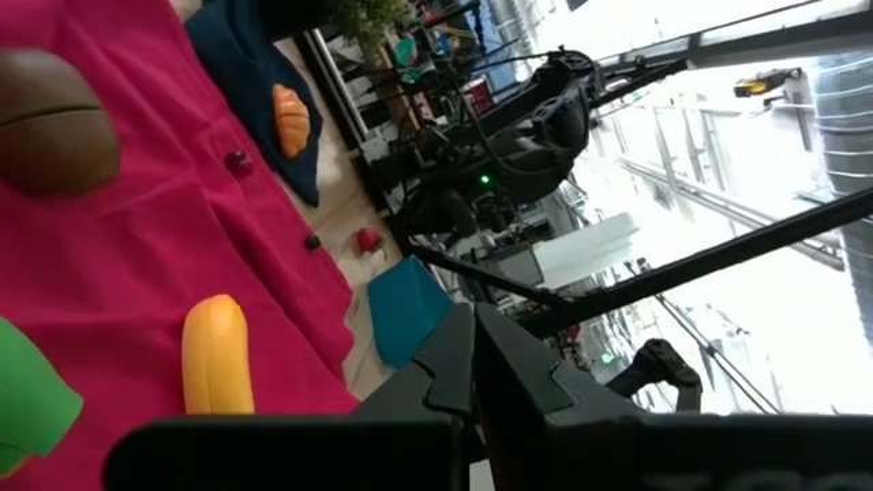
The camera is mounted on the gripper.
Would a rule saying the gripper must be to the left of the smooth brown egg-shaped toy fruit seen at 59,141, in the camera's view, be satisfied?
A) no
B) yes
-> A) no
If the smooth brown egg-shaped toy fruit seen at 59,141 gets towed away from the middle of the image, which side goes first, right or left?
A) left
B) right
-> A) left
